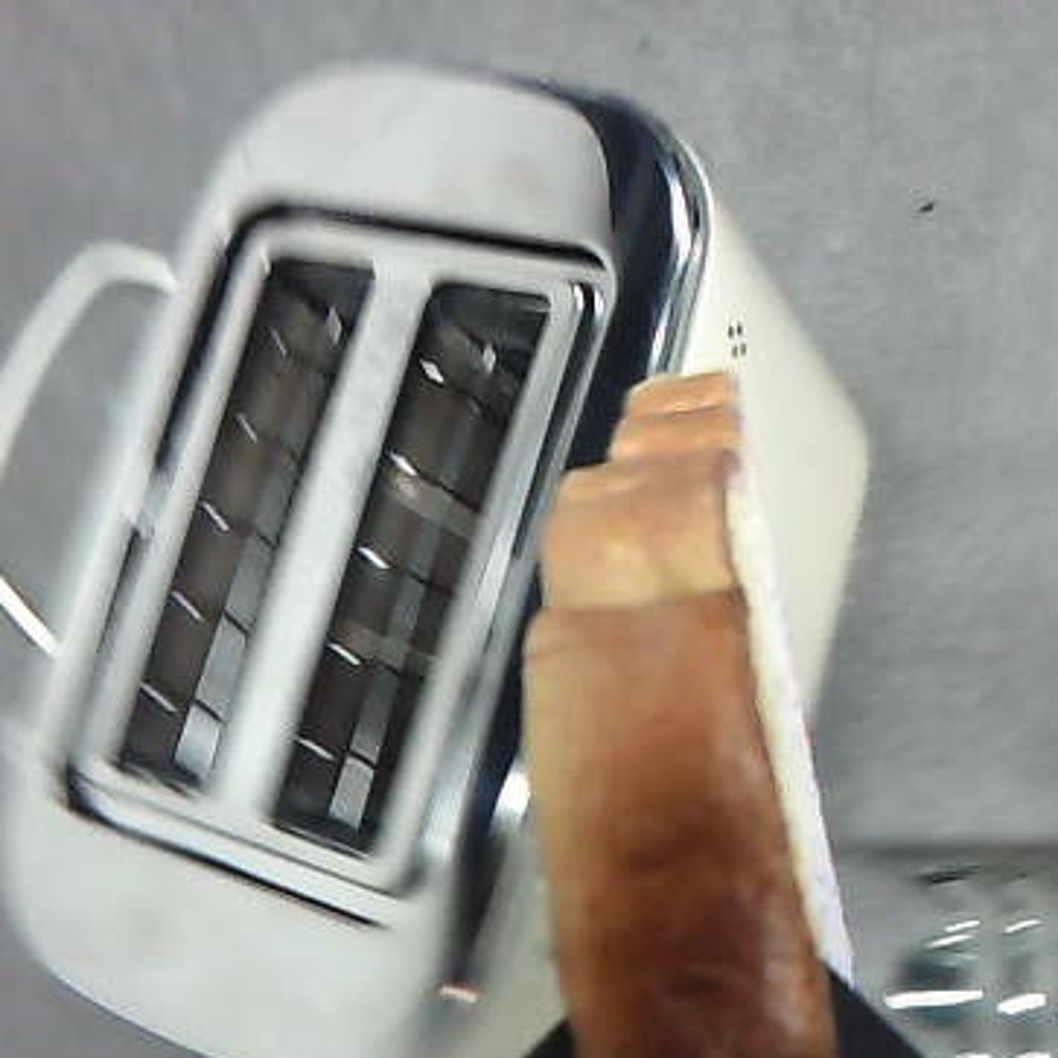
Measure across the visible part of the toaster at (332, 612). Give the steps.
Physical size ≈ 25.7 cm
Edges: (50, 966), (694, 160)
Size in the image = √((694 - 50)² + (966 - 160)²) = 1032 px
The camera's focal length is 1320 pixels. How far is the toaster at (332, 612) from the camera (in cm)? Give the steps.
Depth = focal length · physical size / size in the image = 1320 · 25.7 / 1032 = 32.9 cm
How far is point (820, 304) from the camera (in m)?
0.49
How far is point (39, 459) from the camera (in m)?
0.62
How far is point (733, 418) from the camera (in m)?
0.14
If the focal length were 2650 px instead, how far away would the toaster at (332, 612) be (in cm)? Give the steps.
Depth = focal length · physical size / size in the image = 2650 · 25.7 / 1032 = 66.0 cm
